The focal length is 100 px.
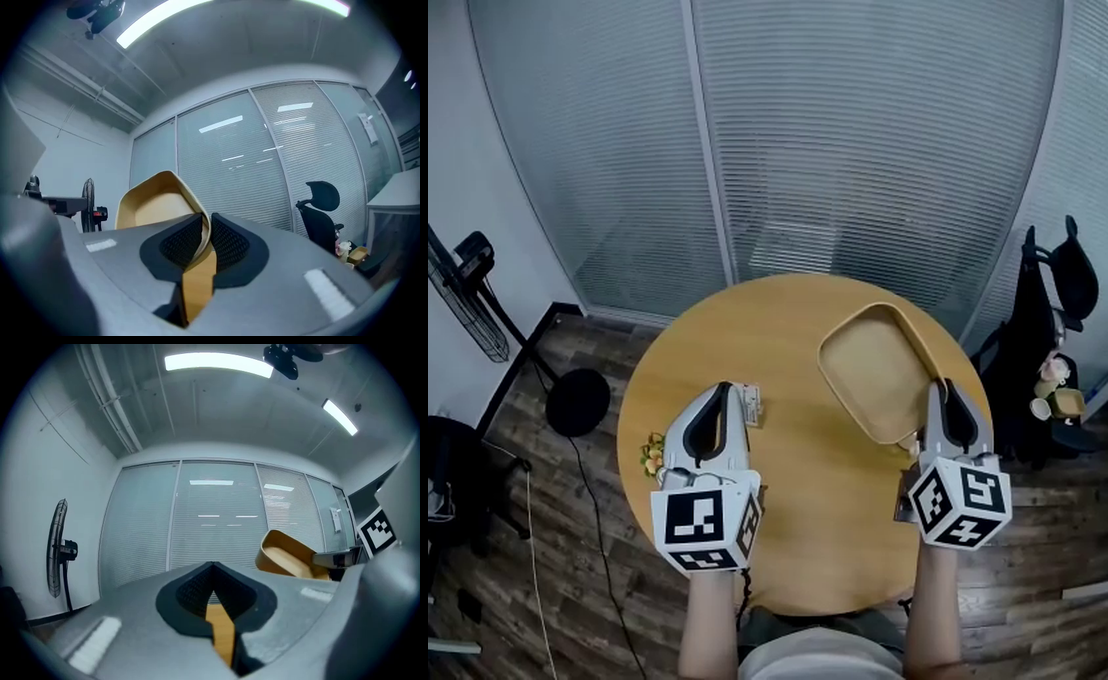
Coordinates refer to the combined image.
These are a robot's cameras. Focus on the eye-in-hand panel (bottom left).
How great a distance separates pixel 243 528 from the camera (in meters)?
1.01

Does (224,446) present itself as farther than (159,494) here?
Yes

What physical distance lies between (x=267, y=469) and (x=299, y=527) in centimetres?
93.8

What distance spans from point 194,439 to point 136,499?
4.350ft

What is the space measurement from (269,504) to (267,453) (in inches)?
40.38

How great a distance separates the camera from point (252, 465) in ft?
4.26

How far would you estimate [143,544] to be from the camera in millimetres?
920

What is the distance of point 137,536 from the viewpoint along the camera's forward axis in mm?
941

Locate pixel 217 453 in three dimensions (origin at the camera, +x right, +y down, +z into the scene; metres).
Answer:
(0.101, -0.900, 1.341)

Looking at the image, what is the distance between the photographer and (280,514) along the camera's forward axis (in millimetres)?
1070

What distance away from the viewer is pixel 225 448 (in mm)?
1388

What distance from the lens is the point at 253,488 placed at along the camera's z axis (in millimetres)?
1171

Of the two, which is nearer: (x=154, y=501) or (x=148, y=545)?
(x=148, y=545)

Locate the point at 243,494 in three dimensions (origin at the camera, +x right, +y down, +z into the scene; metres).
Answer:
(0.394, -0.235, 1.138)

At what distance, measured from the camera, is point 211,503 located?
1.09 m

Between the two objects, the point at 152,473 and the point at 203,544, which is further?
the point at 152,473

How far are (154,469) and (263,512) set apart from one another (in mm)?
1557
